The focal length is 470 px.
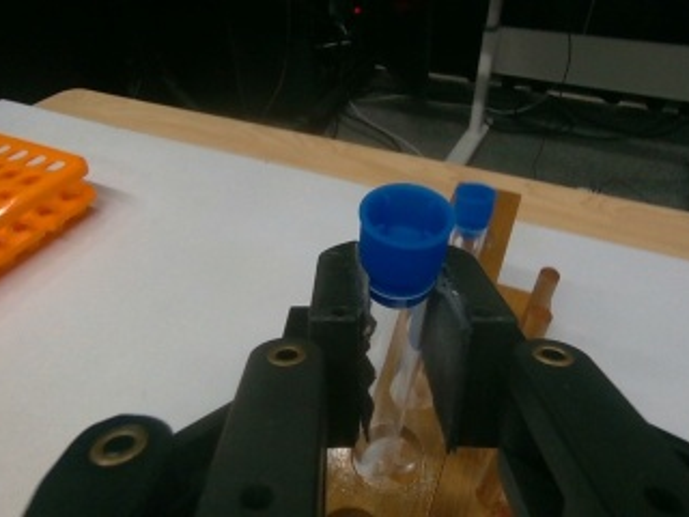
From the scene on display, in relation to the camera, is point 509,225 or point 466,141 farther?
point 466,141

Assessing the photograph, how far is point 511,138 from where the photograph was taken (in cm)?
172.6

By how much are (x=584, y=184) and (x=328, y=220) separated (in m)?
1.39

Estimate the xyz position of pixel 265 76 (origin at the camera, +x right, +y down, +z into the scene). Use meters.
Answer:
(-0.262, -0.611, 1.566)

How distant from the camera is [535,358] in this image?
0.07 meters

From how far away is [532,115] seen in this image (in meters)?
1.86

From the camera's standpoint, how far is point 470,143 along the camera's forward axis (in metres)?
1.65

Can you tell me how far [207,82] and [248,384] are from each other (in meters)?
1.71

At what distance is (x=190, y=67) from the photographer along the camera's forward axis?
1561mm

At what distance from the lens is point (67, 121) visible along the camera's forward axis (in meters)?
0.53

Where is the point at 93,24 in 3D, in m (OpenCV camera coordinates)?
(-0.764, -0.713, 1.417)

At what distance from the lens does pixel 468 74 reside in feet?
6.85

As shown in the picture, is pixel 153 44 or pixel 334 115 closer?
pixel 153 44

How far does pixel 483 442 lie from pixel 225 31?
164.2 cm

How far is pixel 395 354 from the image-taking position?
9.1 centimetres

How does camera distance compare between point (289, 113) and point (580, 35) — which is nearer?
point (580, 35)

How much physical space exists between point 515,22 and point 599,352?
1.52 m
